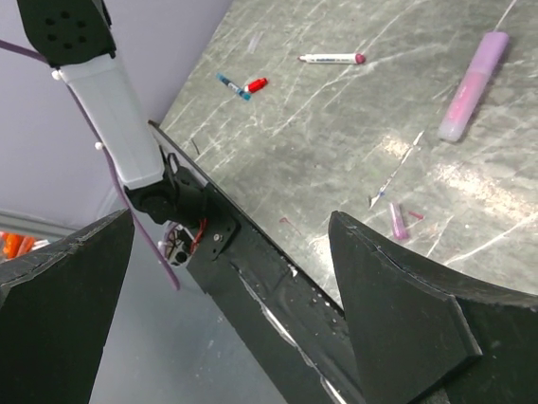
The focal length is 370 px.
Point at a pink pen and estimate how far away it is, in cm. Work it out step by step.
Position in the image: (493, 45)
Edges: (445, 139), (499, 33)
Apparent size = √((499 − 445)² + (139 − 33)²) = 119 px
Actual size ≈ 11.8 cm
Depth = focal length × actual size / apparent size = 370 × 11.8 / 119 = 36.7 cm
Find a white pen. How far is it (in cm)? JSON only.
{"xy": [331, 58], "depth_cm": 52.6}
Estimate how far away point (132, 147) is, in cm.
44.7
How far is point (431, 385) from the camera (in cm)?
7.0
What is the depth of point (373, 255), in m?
0.096
